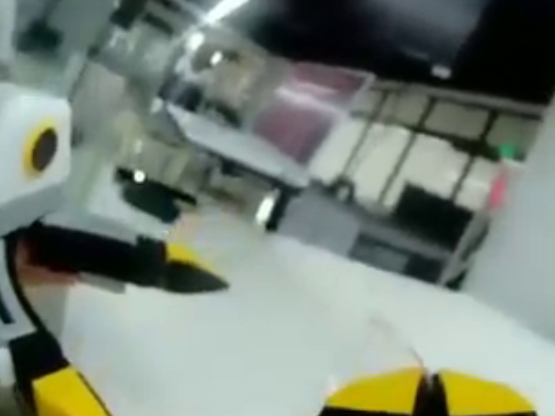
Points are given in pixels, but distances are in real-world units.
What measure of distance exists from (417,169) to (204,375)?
14.712ft

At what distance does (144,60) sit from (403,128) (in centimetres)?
367.6

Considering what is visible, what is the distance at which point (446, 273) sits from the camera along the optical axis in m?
2.939

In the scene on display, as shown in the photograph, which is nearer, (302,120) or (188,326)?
(188,326)

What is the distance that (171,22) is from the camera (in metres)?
4.781

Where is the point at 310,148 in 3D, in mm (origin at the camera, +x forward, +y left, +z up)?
(775, -65, 121)

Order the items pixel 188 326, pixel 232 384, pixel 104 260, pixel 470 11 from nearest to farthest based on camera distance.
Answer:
pixel 104 260, pixel 232 384, pixel 188 326, pixel 470 11

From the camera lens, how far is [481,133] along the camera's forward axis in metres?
3.775

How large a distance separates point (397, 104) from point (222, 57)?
100.92 inches

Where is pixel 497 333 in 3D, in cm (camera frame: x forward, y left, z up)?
(79.4, -51.5, -32.2)

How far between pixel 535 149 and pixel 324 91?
9.626 feet

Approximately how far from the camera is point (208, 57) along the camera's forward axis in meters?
5.048

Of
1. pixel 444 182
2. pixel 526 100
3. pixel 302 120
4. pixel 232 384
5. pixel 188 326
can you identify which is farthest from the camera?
pixel 444 182

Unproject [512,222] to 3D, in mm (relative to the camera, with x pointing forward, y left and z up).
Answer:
(2828, -1970, -143)

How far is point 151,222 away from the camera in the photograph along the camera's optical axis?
53.0cm

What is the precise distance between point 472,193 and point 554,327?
1.801 metres

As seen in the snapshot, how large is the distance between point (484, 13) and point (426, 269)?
8.373 ft

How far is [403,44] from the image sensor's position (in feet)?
2.246

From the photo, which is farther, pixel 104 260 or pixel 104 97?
pixel 104 97

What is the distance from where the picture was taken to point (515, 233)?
2.763 m

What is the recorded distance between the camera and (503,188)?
297.3 centimetres

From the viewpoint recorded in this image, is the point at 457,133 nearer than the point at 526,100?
No

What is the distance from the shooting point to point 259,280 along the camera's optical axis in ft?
1.733
